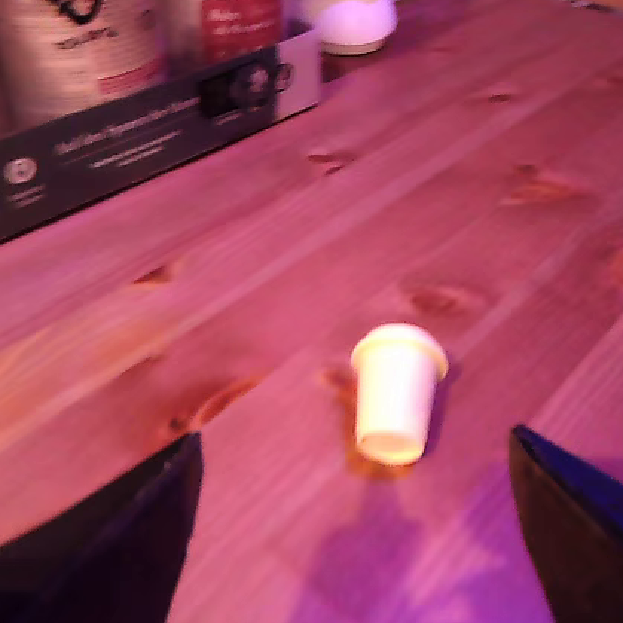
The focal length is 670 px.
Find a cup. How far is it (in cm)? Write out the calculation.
Position in the image: (399, 362)
Edge pixels: (371, 458), (411, 324)
Size in pixels = √((411 - 371)² + (458 - 324)²) = 140 px
Physical size ≈ 5.2 cm
Distance = focal length × physical size / size in pixels = 670 × 5.2 / 140 = 24.9 cm
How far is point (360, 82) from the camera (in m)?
0.519
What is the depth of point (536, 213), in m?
0.385
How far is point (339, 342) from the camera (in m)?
0.301
